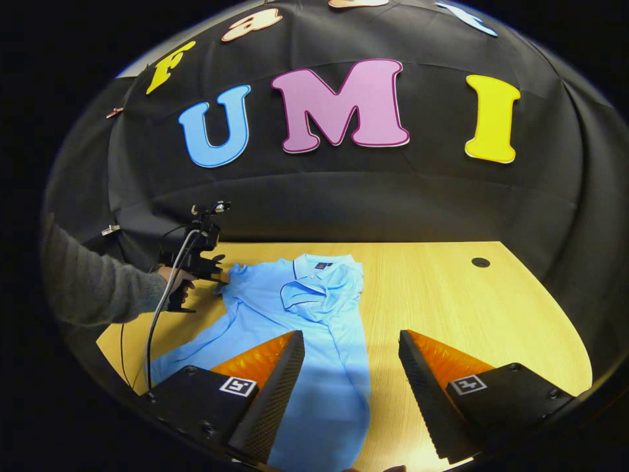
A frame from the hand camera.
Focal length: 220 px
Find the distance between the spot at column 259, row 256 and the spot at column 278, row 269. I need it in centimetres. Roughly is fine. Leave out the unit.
13
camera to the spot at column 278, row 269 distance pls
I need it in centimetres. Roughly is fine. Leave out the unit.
59
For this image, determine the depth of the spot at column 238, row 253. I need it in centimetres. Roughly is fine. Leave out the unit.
74
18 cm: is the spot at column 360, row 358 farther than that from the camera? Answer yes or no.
Yes.
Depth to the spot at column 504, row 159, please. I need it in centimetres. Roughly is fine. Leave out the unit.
35
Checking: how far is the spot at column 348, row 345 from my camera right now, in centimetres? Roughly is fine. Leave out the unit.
29
